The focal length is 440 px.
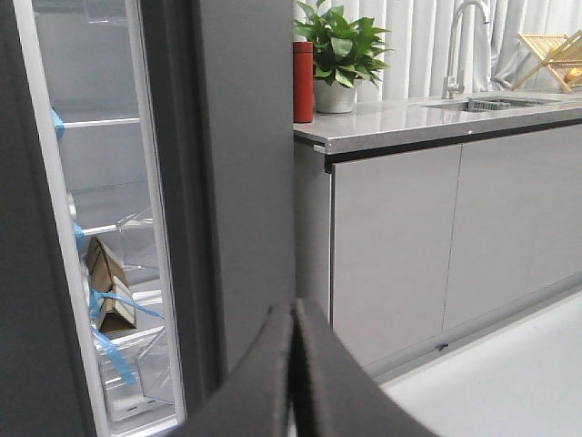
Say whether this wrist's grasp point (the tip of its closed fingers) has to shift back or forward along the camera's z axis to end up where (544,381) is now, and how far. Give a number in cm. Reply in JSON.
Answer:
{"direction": "forward", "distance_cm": 134.2}

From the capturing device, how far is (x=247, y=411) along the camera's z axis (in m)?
0.068

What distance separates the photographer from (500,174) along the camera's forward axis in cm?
152.8

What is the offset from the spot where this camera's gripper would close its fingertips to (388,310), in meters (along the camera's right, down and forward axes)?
(0.293, 0.286, 1.276)

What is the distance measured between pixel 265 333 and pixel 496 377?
5.349 ft

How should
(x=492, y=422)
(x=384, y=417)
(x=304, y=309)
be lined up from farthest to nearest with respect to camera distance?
1. (x=492, y=422)
2. (x=304, y=309)
3. (x=384, y=417)

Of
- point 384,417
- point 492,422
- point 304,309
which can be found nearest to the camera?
point 384,417

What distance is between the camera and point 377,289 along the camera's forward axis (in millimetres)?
1346

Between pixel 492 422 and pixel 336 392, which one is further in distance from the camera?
pixel 492 422

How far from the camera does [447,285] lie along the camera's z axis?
5.029 ft

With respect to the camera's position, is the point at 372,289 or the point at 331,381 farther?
the point at 372,289

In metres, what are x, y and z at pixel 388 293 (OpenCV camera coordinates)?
(0.290, 0.260, 1.375)

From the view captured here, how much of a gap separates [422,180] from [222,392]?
1329 millimetres

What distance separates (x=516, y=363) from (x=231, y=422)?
68.62 inches

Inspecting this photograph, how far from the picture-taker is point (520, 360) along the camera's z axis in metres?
1.555

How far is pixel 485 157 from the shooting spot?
1.456 m

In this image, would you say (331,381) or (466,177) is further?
(466,177)

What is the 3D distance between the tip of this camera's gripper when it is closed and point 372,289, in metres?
1.257

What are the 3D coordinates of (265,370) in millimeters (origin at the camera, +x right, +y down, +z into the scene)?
(-5, 29, 81)

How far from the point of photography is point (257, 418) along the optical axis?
0.066m

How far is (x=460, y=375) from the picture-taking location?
4.896 ft

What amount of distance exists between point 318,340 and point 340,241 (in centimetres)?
115.1

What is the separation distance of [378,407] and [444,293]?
5.175 ft

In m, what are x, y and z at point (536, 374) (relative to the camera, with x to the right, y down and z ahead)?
(0.805, 0.549, 1.492)

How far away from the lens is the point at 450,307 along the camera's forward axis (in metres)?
1.568
